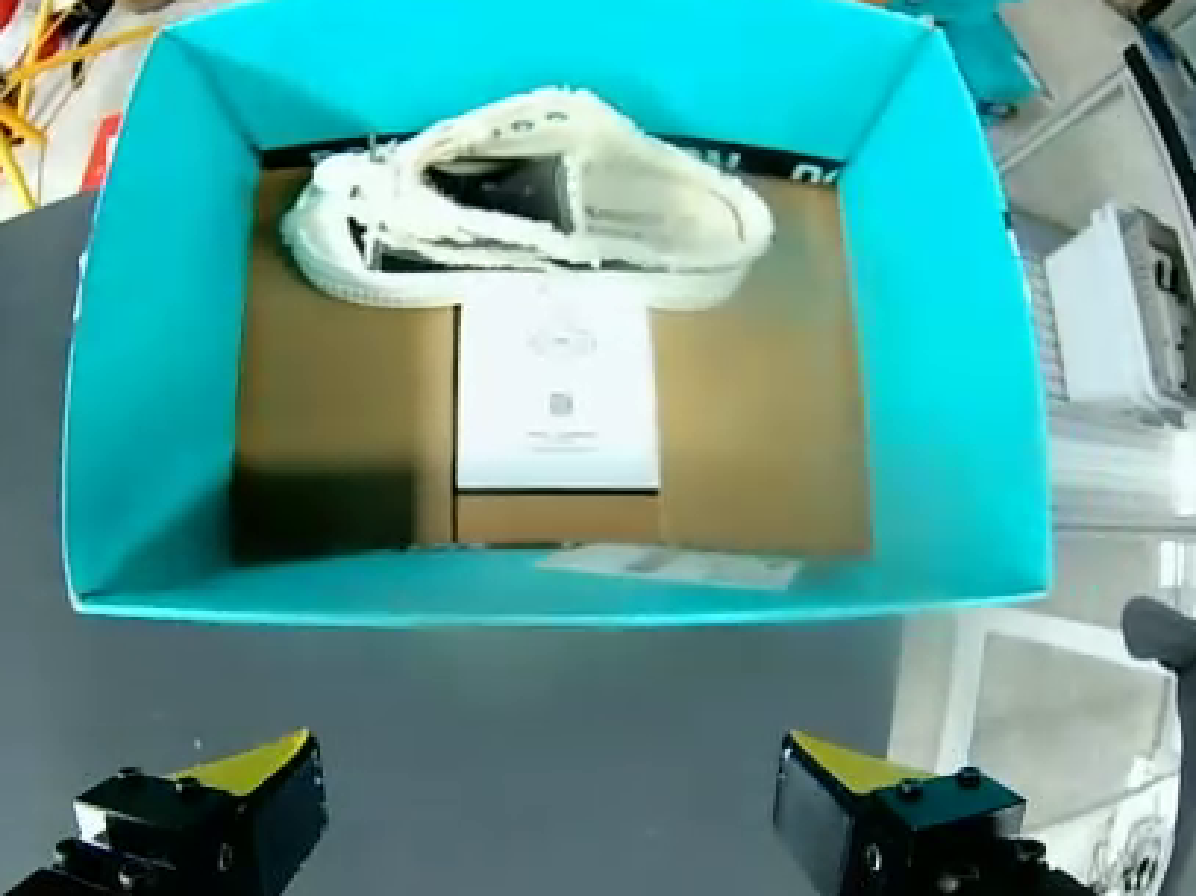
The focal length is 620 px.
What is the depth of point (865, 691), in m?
0.354
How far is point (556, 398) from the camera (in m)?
0.346
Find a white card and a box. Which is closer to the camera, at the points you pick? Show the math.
White card: pixel (559, 380), depth ≈ 34.6 cm
Box: pixel (553, 24), depth ≈ 22.8 cm
Comparison: 22.8 < 34.6
Closer to the camera: box
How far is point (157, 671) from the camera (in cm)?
34.7
